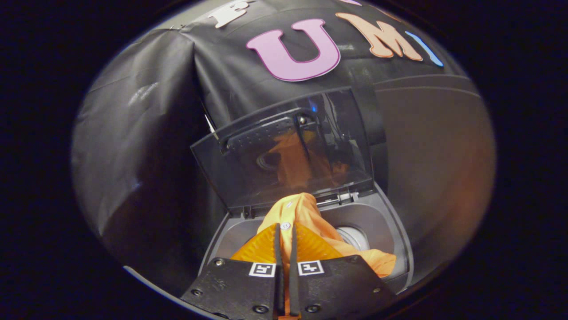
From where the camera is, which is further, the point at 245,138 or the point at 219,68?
the point at 219,68

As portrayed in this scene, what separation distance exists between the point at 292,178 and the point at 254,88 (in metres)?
0.403

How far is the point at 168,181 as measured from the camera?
0.268m

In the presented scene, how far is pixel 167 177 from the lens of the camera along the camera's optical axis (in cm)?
26.5

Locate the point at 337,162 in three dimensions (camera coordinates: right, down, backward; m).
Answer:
(0.089, -0.007, -0.257)

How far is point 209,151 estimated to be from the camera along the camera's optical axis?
27.0 cm

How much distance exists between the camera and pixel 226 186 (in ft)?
0.993

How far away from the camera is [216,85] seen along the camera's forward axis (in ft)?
1.241

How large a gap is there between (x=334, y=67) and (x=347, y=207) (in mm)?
468

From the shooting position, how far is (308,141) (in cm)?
24.3

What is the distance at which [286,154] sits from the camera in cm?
25.9

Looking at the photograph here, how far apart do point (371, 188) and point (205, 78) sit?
0.603 meters

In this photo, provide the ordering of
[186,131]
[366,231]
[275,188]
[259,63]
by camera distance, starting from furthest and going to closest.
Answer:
[259,63]
[186,131]
[275,188]
[366,231]

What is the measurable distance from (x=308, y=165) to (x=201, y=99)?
1.451 ft

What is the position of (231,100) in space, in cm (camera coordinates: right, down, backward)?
(-20.0, -26.4, -43.4)

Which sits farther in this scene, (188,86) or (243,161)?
(188,86)

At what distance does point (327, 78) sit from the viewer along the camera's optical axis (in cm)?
38.2

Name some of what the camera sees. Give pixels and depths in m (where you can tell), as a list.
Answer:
- smooth greyish wall panel (439,146)
- washing machine (391,222): 0.167 m
